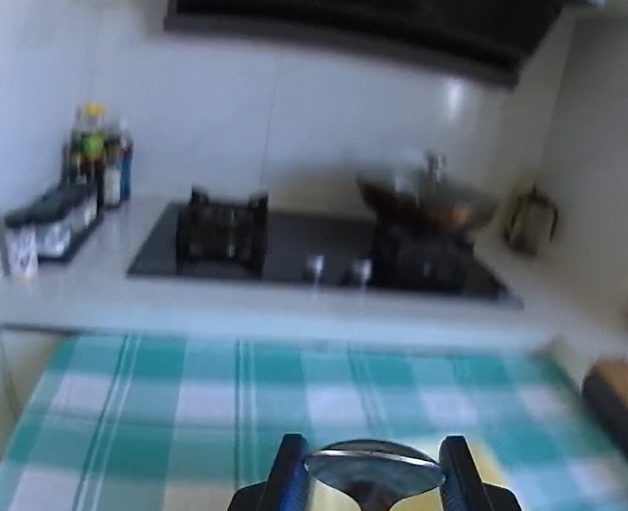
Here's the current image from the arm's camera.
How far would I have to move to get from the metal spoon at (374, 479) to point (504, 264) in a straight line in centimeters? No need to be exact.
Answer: approx. 109 centimetres
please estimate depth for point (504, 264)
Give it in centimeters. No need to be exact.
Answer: approx. 109 centimetres
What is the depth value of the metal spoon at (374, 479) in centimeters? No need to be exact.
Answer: approx. 10 centimetres
